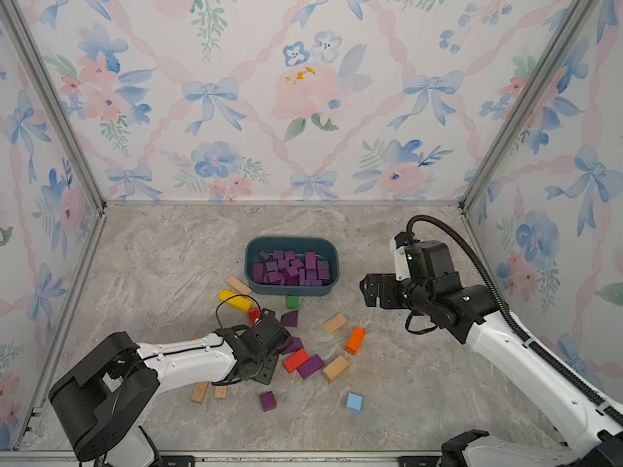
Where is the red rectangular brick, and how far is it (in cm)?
(291, 363), 89.7 cm
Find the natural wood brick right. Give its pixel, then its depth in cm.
(339, 321), 96.5 cm
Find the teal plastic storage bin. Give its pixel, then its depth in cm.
(291, 266), 104.1 cm
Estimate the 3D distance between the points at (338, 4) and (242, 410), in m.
0.903
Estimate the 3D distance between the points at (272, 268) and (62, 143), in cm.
66.4
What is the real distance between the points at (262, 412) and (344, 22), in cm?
87.6
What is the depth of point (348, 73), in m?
0.947
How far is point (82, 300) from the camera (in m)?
1.018
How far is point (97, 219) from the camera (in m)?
1.243
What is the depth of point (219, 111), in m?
1.022
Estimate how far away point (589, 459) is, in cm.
40.6
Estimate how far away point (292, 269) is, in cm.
103.5
